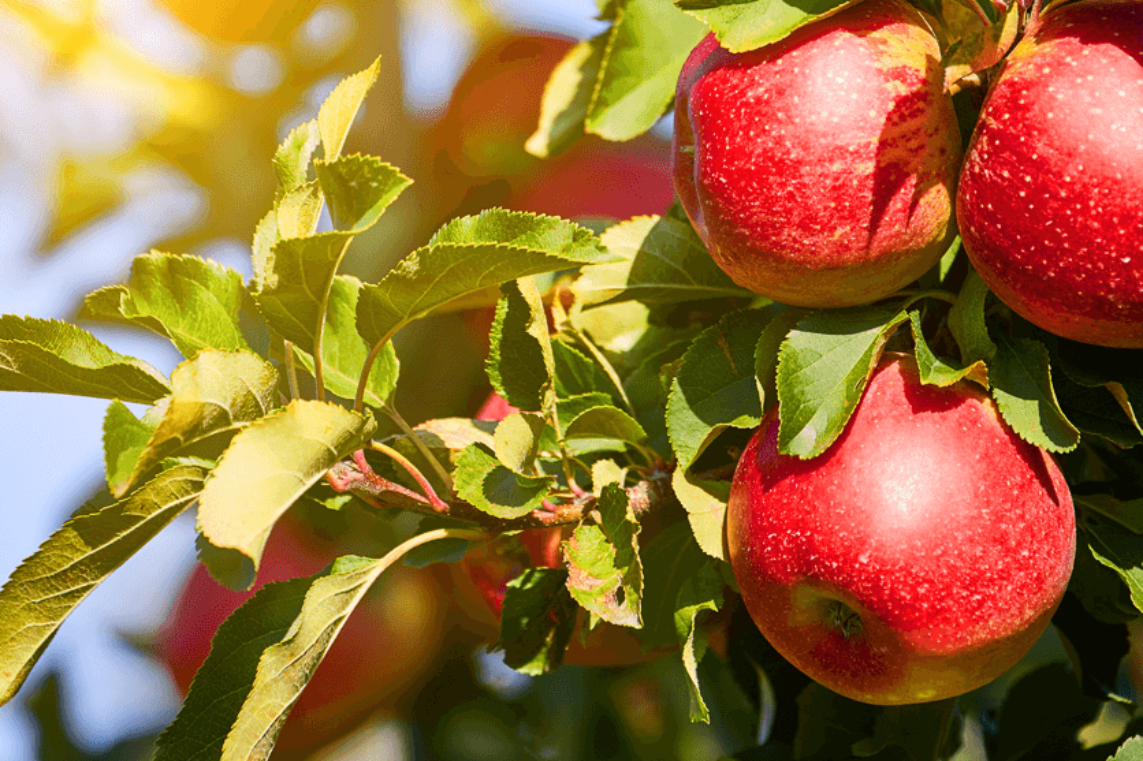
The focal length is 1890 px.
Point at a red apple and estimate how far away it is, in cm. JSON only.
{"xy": [904, 541], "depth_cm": 43.0}
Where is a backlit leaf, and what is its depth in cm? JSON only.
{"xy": [471, 265], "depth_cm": 42.8}
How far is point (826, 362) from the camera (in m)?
0.440
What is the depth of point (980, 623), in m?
0.432
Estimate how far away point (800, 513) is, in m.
0.434
